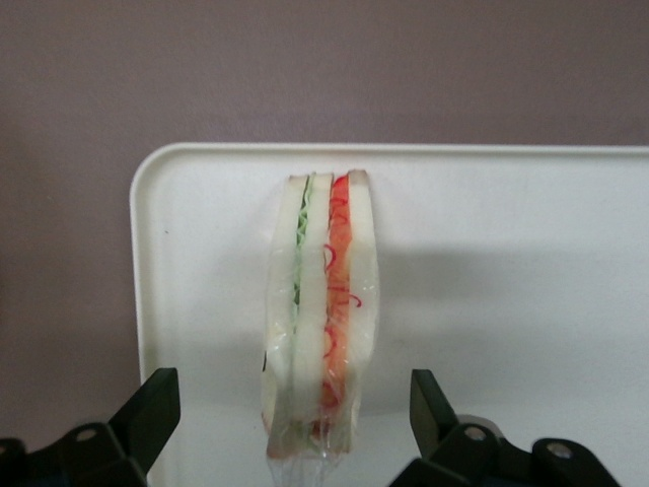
Q: I'd like to know which is nearer the camera: the sandwich at (319, 316) or the tray at (507, 255).
A: The sandwich is the nearer one.
Q: Am I right that the spot at pixel (89, 407) is closer to the camera than the spot at pixel (335, 433), or not? Yes or no?
A: no
Q: Could you estimate how far the spot at pixel (204, 103) is from the camera?
A: About 9.2 inches from the camera.
Q: How far do you reckon the sandwich at (319, 316) is from the spot at pixel (204, 103)?
A: About 5.9 inches, straight-line.
Q: In the actual world, the tray at (507, 255) is how far from the spot at pixel (371, 83)?
A: Around 5.2 inches, point to point.
Q: depth from camera for the spot at pixel (403, 67)
A: Roughly 9.0 inches from the viewpoint.
Q: What's the straight distance from the spot at pixel (103, 246) over to the spot at pixel (89, 407)?
A: roughly 4.3 inches
